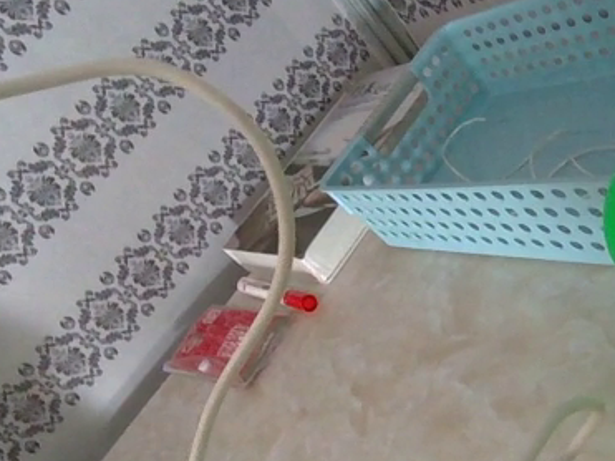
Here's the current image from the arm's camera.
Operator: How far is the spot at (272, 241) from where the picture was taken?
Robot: 63.9 centimeters
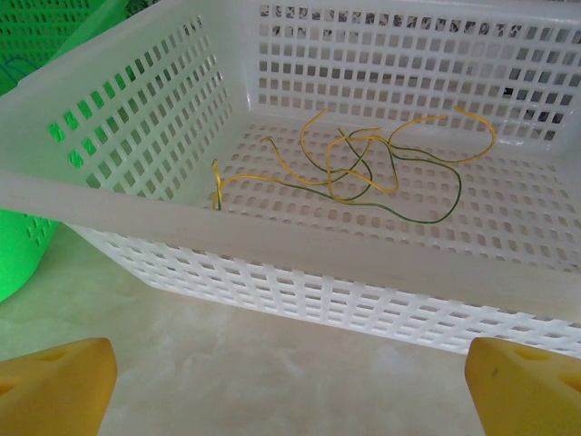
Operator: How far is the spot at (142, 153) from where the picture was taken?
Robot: 20.2 centimeters
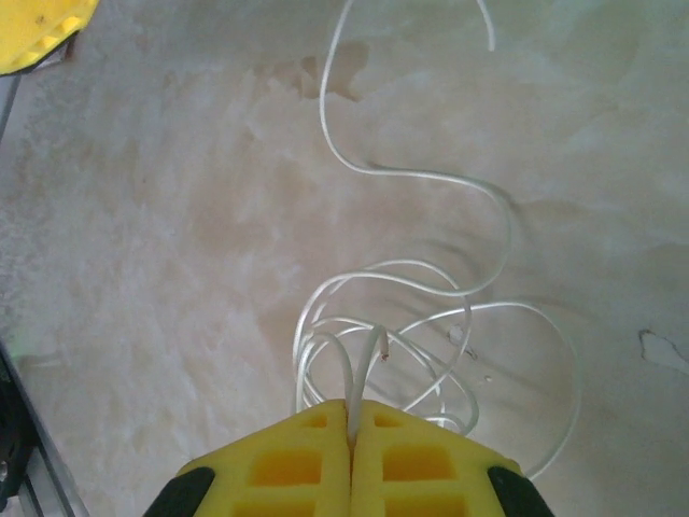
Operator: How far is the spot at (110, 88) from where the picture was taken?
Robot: 33.4 centimeters
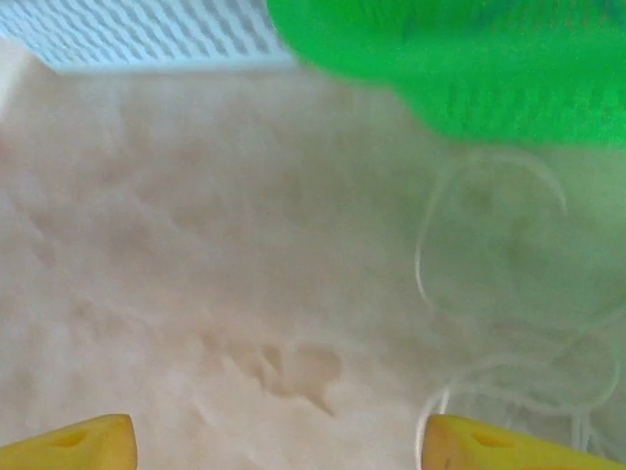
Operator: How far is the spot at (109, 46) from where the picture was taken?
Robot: 33.2 centimeters
